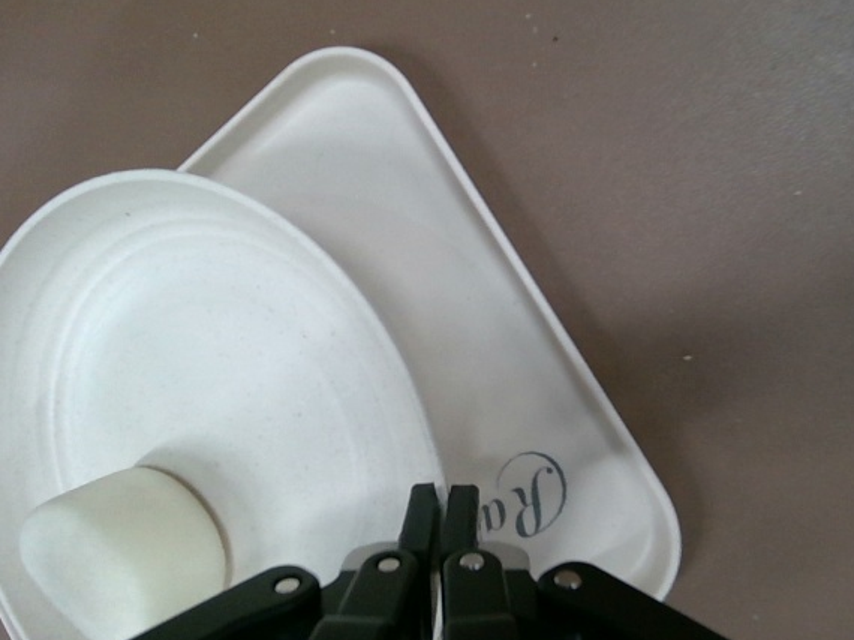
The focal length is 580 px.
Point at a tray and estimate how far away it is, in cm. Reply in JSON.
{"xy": [450, 303], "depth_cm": 20.3}
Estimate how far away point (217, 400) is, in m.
0.19
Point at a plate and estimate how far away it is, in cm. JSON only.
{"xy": [180, 333], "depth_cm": 18.9}
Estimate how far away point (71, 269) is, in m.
0.18
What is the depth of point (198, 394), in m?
0.19
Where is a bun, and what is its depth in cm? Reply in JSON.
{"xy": [128, 552], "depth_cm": 17.8}
